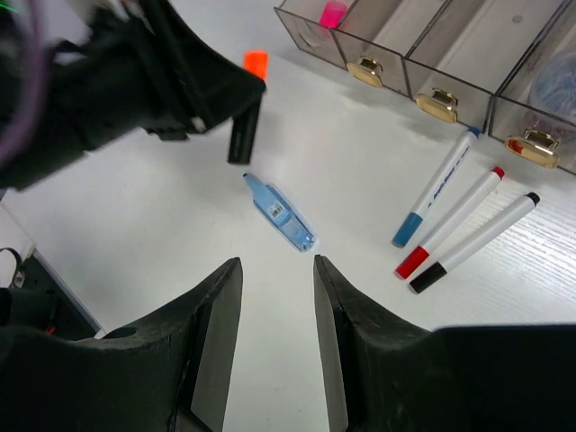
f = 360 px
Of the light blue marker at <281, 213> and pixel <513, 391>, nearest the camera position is pixel <513, 391>.
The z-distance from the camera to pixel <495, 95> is 26 cm.
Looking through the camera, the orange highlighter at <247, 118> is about 30 cm away.
